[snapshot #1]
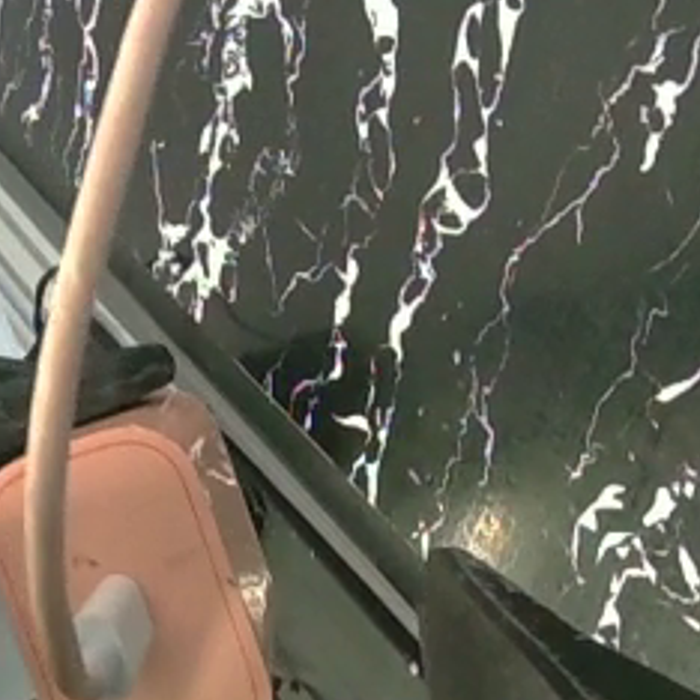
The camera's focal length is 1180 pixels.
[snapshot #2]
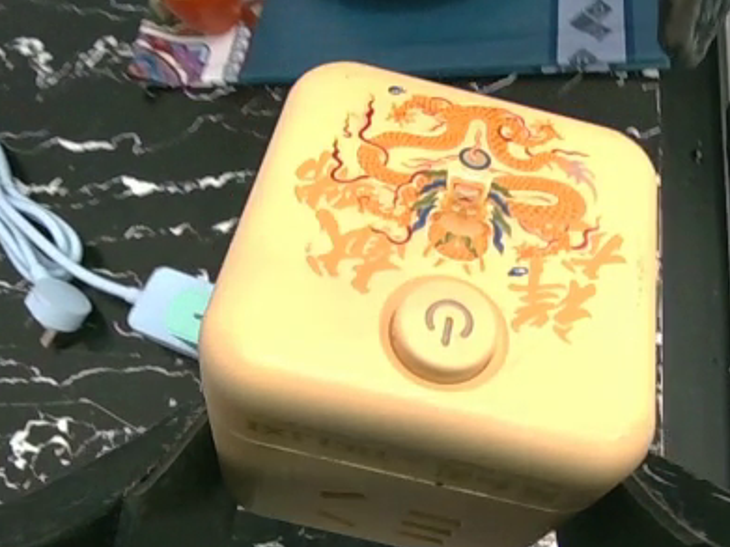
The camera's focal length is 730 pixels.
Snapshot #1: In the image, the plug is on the left.
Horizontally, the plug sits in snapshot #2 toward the left.
